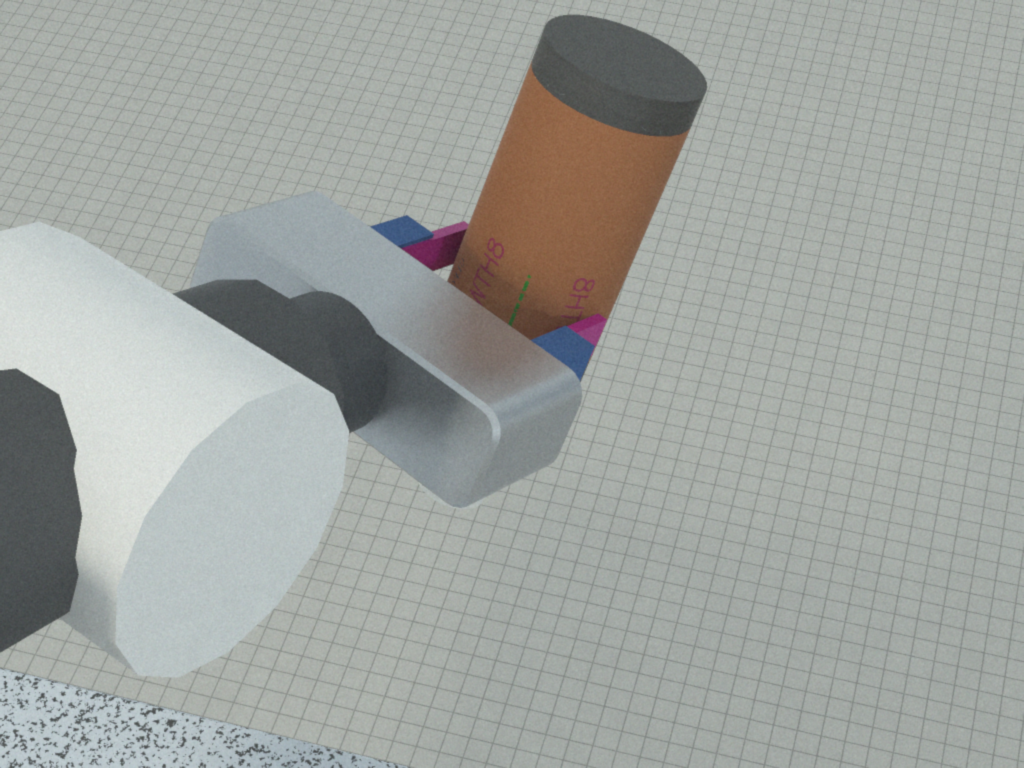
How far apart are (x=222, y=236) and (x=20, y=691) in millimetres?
375

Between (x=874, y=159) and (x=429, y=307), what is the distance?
1.954 metres

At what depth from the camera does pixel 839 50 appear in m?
2.798

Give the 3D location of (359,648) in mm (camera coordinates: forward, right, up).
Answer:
(2160, -154, -267)

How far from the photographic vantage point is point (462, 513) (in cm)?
227.7

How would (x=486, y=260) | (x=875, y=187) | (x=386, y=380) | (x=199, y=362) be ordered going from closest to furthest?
(x=199, y=362) < (x=386, y=380) < (x=486, y=260) < (x=875, y=187)

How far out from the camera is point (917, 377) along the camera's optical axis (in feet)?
7.909

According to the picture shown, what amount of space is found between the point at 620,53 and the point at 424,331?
5.54 inches

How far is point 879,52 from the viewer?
279.5 cm

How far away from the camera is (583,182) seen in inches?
31.76

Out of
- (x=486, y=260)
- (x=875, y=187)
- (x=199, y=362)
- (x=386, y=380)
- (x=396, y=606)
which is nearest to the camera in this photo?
(x=199, y=362)

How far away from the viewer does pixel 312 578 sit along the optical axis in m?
2.218

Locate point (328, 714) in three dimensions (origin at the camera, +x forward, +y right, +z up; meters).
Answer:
(2.107, -0.181, -0.325)

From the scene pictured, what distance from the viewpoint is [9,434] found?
61.3 centimetres

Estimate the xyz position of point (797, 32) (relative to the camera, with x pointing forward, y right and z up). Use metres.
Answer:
(2.822, 0.376, 0.463)

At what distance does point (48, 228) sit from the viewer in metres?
0.686

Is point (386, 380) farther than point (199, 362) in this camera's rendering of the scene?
Yes

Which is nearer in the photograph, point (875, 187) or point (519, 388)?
point (519, 388)

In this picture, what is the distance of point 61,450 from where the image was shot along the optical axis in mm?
619

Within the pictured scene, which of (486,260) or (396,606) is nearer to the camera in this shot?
(486,260)

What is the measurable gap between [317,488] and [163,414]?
7.8cm

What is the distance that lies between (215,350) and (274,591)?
92 mm

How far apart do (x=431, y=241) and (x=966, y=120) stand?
6.466ft
